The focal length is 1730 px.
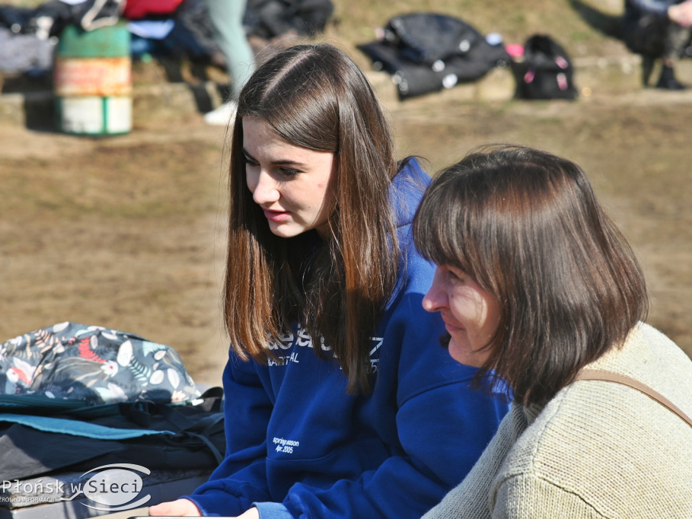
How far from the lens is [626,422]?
233 cm

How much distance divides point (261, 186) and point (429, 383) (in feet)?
2.10

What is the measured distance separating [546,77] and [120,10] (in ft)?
16.9

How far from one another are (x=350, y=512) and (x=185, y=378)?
2.00m

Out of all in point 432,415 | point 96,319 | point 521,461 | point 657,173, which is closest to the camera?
point 521,461

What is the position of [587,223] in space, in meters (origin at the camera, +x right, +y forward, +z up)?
(0.36, 2.54, 0.05)

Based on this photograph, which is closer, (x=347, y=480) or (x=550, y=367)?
(x=550, y=367)

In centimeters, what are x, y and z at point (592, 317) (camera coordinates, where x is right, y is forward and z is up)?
(35, 247, -8)

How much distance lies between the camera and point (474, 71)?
16.9 metres

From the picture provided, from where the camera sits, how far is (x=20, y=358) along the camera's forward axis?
5165 mm

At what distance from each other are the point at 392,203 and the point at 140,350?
5.89 ft

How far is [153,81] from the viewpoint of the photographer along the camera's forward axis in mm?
15359

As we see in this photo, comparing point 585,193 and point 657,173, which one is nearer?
point 585,193

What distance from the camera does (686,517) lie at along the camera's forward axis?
231cm

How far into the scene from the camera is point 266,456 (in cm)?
390

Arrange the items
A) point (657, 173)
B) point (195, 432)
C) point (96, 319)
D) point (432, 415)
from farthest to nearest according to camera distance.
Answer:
1. point (657, 173)
2. point (96, 319)
3. point (195, 432)
4. point (432, 415)

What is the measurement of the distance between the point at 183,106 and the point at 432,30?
10.9ft

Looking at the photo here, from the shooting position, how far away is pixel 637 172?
1360cm

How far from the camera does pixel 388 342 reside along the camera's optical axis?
3.36 m

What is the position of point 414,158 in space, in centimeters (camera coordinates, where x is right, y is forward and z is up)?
(15, 381, 22)

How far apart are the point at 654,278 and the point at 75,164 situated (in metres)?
4.80

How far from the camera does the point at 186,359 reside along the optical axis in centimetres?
778
